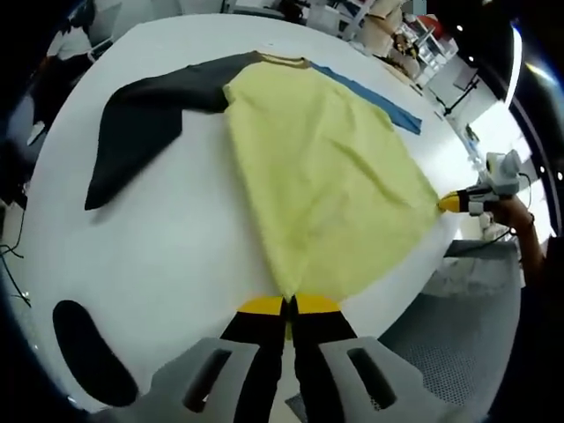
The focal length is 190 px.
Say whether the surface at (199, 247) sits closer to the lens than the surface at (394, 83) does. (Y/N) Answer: Y.
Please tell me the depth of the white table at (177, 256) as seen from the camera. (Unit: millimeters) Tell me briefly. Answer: Approximately 120 mm.
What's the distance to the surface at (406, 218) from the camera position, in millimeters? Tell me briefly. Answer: About 222 mm from the camera.
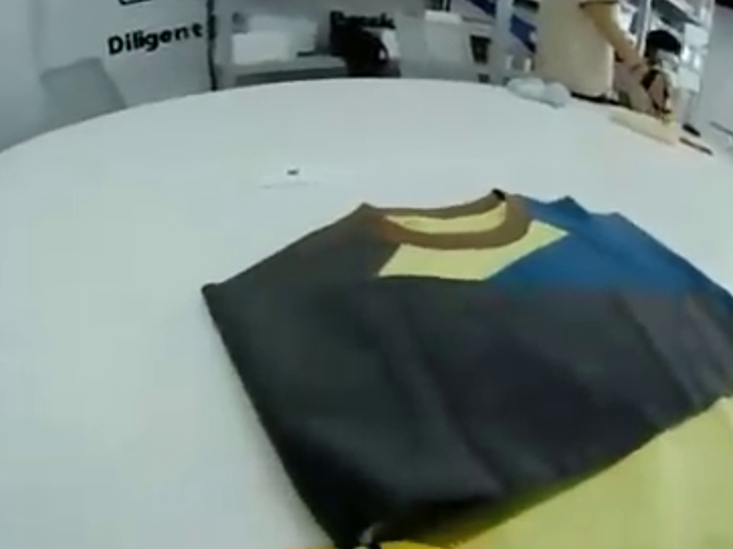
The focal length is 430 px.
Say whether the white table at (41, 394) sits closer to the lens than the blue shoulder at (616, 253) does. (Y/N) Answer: Y.
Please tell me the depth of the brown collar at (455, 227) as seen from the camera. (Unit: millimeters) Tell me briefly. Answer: Approximately 283 mm.
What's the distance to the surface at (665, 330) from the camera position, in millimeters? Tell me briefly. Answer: About 205 mm from the camera.
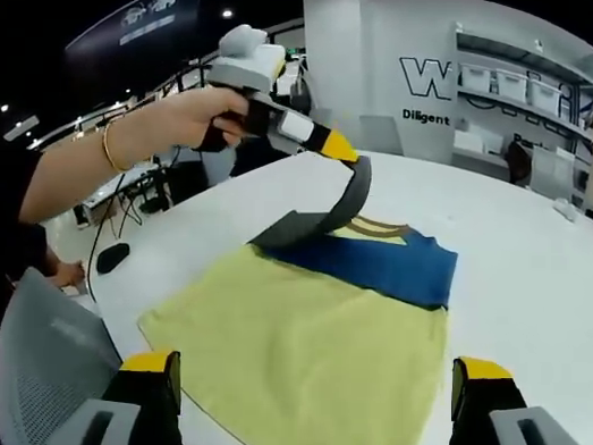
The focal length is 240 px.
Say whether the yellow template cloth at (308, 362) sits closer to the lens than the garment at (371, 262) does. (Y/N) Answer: Y.
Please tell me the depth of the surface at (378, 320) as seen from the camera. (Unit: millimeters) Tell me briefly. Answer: Approximately 254 mm.
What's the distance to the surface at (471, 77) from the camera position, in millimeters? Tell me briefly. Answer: About 1300 mm from the camera.
